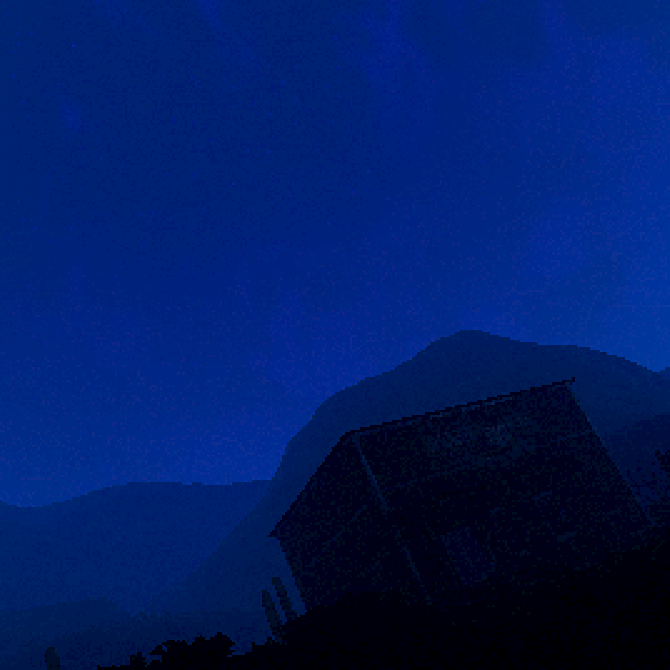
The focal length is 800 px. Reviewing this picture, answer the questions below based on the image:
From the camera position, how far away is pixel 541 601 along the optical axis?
16578 mm

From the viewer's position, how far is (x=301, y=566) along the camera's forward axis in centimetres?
3020

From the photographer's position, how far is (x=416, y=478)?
25.7 metres

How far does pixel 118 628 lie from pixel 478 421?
115 ft

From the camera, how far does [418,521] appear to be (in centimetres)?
2278

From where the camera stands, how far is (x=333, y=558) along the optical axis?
2787 centimetres

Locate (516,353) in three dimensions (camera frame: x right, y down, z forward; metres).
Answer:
(17.27, 1.89, 75.20)

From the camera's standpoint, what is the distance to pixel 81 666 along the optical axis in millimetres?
48697

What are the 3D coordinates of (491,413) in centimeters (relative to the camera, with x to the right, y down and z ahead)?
(565, 287, 2849)

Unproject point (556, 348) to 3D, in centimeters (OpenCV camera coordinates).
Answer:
(2064, 138, 7357)

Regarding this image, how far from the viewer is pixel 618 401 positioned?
60.6 meters

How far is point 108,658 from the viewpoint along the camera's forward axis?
49.1 m

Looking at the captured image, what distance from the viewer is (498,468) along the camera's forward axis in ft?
88.9
